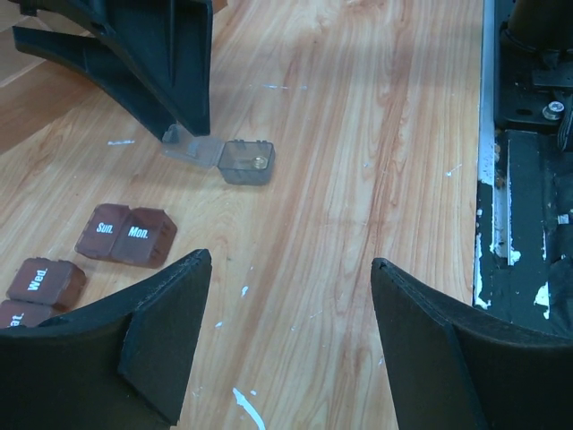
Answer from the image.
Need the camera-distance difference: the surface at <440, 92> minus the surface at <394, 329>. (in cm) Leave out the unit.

17.5

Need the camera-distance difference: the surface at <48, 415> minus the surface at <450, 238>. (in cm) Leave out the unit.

-16.8

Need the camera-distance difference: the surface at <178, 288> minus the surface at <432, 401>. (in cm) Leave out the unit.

2.7

